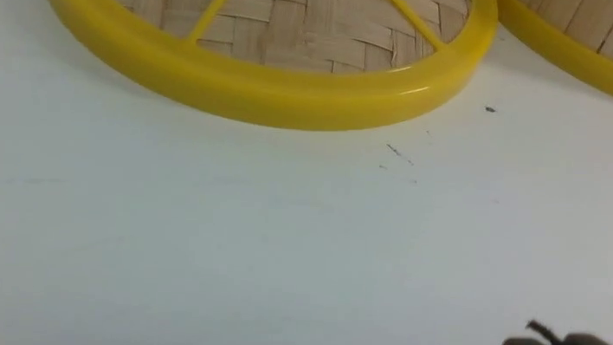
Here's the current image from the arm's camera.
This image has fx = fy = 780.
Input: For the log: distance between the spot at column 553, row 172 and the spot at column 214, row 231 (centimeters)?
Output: 15.2 cm
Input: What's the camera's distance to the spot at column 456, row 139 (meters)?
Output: 0.338 m
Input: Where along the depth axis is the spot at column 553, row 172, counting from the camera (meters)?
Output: 0.336 m
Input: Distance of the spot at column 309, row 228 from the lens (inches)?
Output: 11.0 in
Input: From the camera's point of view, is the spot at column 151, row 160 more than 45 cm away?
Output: no
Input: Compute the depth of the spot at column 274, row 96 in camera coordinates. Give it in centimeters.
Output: 30.8 cm
